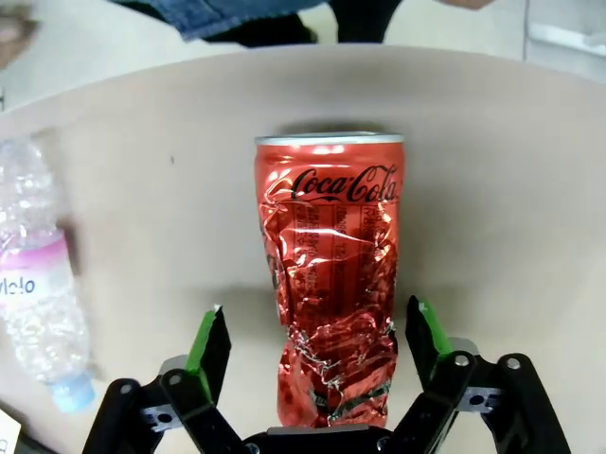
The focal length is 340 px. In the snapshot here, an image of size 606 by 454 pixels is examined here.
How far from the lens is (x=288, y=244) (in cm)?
10.4

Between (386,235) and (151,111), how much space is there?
4.80 inches

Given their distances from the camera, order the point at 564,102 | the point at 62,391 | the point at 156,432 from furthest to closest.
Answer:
1. the point at 62,391
2. the point at 564,102
3. the point at 156,432

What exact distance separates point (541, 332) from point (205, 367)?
0.163 m

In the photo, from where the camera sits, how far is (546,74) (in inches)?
4.53

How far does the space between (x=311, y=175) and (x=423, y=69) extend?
0.250 feet

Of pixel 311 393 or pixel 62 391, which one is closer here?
pixel 311 393

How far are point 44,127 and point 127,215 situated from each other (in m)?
0.083

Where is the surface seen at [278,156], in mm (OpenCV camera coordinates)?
(-7, -22, 96)

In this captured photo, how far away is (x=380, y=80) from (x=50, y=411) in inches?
14.95

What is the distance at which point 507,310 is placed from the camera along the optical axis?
14.6cm

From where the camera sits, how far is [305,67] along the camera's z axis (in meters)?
0.133

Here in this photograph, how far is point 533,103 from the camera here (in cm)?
12.0

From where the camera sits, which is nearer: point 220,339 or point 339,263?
point 339,263

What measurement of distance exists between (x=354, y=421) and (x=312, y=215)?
8.8 cm

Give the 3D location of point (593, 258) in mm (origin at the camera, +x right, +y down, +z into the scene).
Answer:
(149, 13, 132)

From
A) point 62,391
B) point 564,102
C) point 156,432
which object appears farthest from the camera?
point 62,391

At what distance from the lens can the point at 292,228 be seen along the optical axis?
102mm

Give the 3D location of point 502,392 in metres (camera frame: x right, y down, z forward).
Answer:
(0.061, 0.048, 0.085)

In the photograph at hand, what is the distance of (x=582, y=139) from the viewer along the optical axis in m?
0.119

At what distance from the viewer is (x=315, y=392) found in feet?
0.400

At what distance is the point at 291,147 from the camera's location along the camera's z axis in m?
0.094
